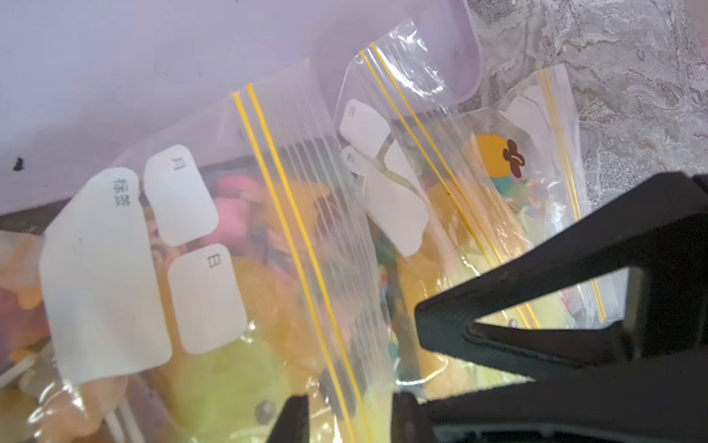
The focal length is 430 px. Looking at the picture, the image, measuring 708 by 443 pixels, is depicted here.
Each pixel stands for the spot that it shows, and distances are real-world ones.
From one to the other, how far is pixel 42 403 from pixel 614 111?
1.413 ft

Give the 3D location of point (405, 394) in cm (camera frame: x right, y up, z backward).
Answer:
(1.1, -3.4, -9.6)

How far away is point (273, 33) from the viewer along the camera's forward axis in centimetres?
21.7

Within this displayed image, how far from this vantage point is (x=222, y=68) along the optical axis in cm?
20.2

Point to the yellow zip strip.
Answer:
(309, 259)

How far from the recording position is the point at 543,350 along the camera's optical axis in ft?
0.433

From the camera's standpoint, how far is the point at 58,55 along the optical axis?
0.169 m

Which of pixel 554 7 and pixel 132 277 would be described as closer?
pixel 132 277

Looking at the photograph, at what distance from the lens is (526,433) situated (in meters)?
0.092

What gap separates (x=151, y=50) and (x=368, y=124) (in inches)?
4.11

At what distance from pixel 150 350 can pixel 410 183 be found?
0.104 m

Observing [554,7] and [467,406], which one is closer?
[467,406]

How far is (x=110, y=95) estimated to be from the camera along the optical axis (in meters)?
0.178

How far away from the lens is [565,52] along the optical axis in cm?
35.1

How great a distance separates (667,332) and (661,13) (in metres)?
0.481

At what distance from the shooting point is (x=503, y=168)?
0.766 ft

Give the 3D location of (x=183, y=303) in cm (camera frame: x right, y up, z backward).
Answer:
(-4.9, -2.1, -12.4)

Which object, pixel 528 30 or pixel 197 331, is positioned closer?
pixel 197 331
